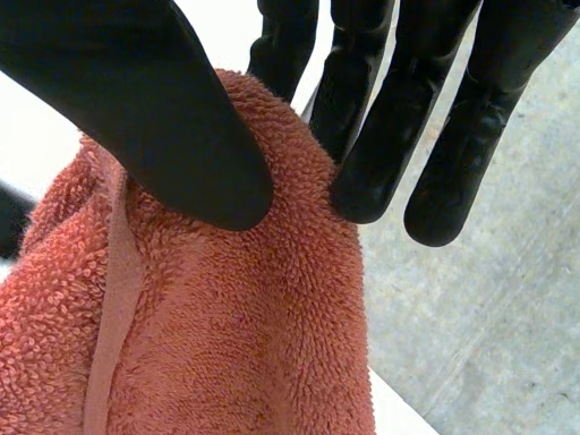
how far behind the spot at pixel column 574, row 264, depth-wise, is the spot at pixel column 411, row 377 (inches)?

4.7 inches.

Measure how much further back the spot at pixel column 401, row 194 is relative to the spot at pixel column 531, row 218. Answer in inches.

6.0 inches.

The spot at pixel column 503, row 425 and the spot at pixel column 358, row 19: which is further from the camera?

The spot at pixel column 503, row 425.

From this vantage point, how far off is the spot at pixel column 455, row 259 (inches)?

28.4 inches.

